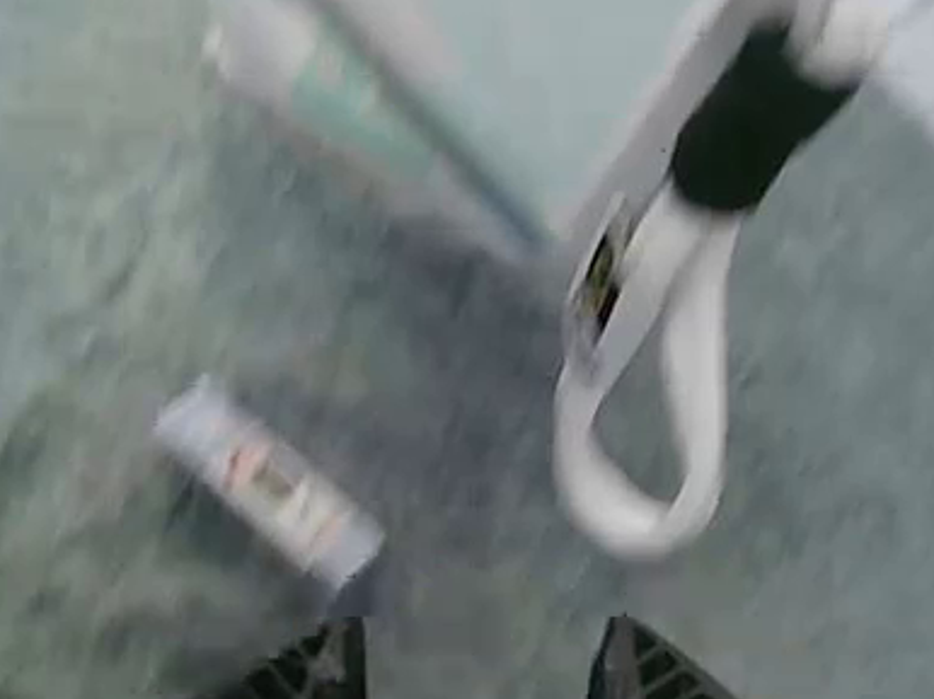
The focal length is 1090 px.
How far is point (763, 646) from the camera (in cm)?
29.4
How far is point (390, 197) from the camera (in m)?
0.338
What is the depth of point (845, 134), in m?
0.421
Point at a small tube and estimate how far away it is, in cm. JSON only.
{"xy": [269, 482], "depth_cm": 26.3}
